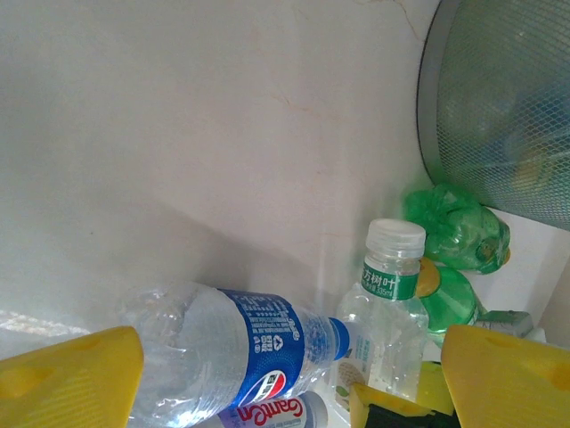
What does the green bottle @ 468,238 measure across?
~5.8 cm
